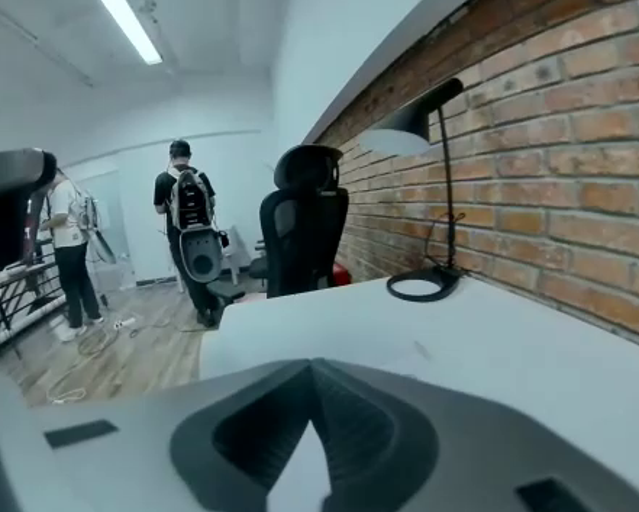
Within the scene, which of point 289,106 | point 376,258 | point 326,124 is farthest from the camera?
point 289,106

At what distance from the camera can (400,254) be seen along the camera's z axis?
839 millimetres

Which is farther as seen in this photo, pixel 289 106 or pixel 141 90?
pixel 141 90

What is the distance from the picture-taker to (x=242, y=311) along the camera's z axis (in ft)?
1.468

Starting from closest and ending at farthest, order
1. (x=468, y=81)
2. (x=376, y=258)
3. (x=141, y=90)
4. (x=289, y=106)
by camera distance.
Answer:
1. (x=468, y=81)
2. (x=376, y=258)
3. (x=289, y=106)
4. (x=141, y=90)

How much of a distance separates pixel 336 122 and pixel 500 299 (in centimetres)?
127.9

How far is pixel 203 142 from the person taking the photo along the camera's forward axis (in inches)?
108.84

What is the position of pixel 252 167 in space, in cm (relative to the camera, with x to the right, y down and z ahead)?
(-99.9, -133.6, 303.9)

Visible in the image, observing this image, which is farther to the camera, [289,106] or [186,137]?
[186,137]

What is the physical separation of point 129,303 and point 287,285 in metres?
2.728

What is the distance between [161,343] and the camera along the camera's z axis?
1514 millimetres

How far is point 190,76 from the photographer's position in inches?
96.49

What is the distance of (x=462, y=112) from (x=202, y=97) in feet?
12.000

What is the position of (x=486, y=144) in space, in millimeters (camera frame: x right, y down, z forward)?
(401, -261, 414)

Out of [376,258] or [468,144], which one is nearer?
[468,144]

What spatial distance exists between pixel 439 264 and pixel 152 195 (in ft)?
12.054

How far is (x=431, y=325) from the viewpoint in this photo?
0.351 m

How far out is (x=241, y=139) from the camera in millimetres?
2905

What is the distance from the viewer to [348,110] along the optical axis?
3.452 feet

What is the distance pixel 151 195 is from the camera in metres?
2.689

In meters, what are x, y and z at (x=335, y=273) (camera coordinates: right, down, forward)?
(0.100, 0.109, 1.353)

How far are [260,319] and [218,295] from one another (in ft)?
1.919

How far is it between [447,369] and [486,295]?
0.869ft
